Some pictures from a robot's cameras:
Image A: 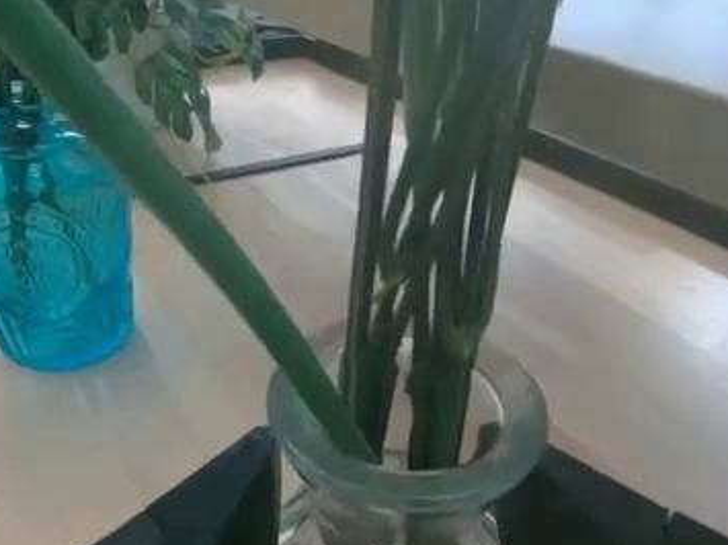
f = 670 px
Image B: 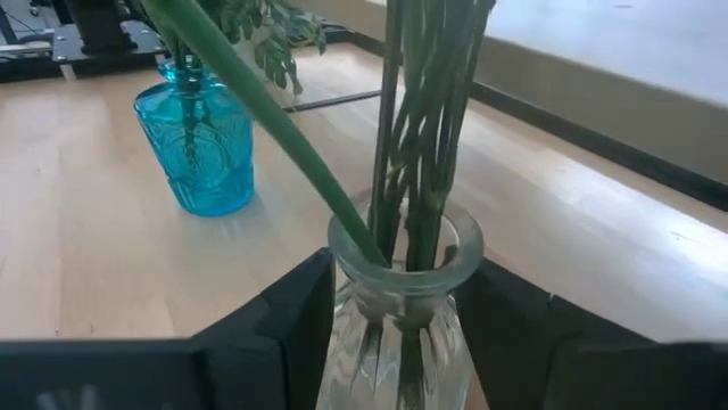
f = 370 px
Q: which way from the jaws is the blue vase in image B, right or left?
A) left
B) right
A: A
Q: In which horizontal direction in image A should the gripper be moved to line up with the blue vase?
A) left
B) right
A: A
